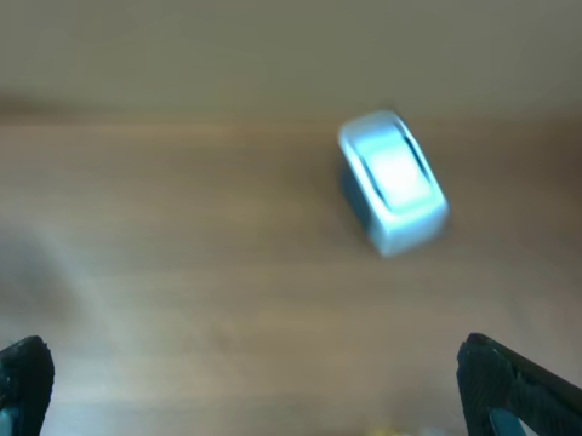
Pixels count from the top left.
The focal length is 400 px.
Comparing the surface at (50, 187) and the surface at (572, 78), the more distant object is the surface at (572, 78).
Weighing the surface at (138, 166) against the surface at (264, 311) for camera distance, the nearer is the surface at (264, 311).
The surface at (109, 218) lies at a distance from the surface at (492, 310) of about 463 mm.
Along the camera's viewing axis, the surface at (40, 38) is 446 mm out.
The distance of the surface at (50, 187) from the surface at (138, 166) is about 116 mm.
The distance from the camera to the surface at (492, 310) comes out to 460 mm.
Between the surface at (40, 38) and the surface at (572, 78), the distance is 710 mm.
